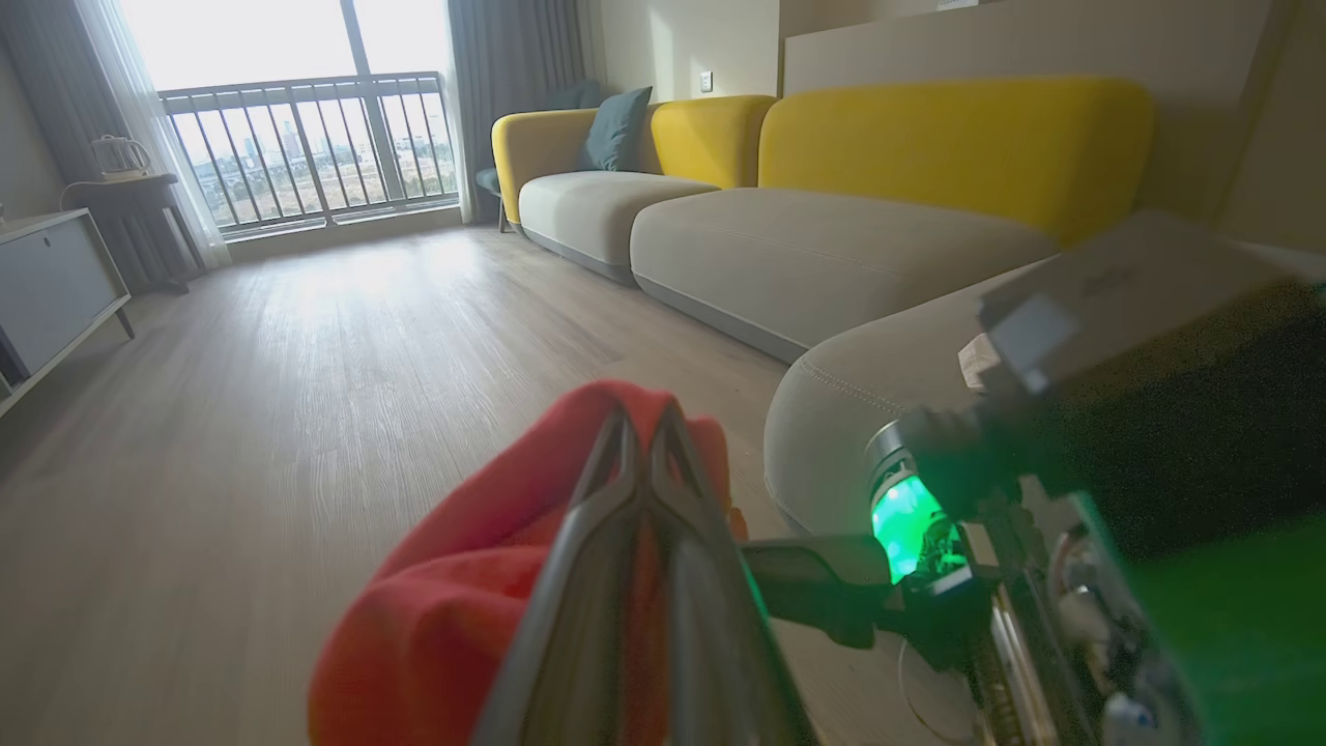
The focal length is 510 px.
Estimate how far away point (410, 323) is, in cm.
178.2
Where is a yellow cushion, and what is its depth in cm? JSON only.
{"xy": [1019, 148], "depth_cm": 117.9}
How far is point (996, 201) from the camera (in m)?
1.24
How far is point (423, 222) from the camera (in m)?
3.25
